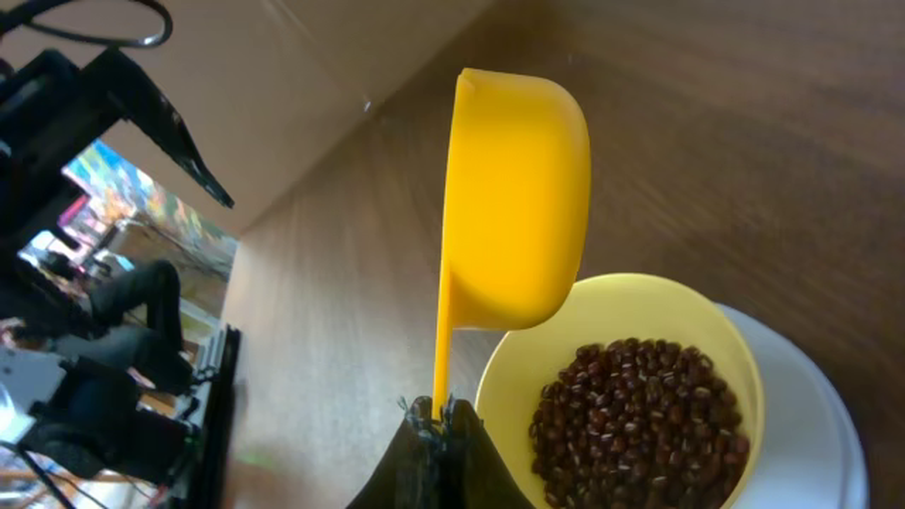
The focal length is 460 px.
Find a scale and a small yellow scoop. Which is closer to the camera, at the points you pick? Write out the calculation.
Scale: pixel (809, 475), depth ≈ 16.8 cm
Small yellow scoop: pixel (519, 150), depth ≈ 9.7 cm
Comparison: 9.7 < 16.8
Closer to the camera: small yellow scoop
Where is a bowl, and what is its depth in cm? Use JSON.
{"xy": [620, 306], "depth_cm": 22.5}
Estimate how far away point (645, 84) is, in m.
0.429
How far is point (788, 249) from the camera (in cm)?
26.0
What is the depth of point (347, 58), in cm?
83.2
